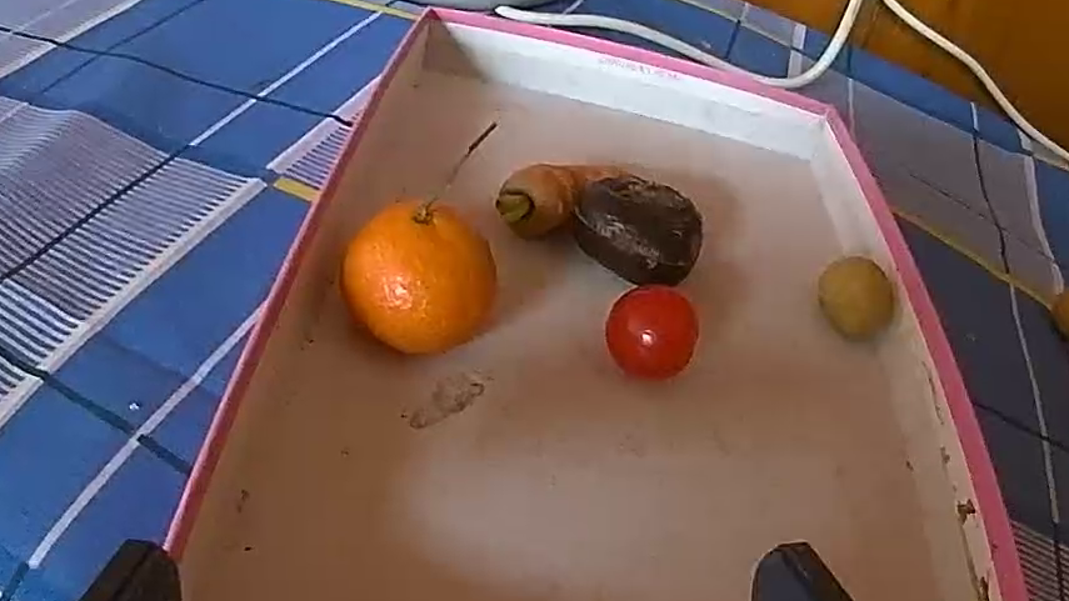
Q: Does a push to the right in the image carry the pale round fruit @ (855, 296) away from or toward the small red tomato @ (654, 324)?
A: away from
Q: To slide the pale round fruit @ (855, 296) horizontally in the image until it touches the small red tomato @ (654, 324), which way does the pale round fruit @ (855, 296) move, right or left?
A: left
